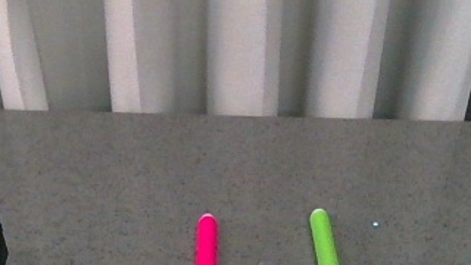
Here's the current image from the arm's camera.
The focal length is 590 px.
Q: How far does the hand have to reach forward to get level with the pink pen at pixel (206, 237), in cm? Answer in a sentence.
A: In the gripper's forward direction, the gap from the tips to the pink pen at pixel (206, 237) measures 26.3 centimeters.
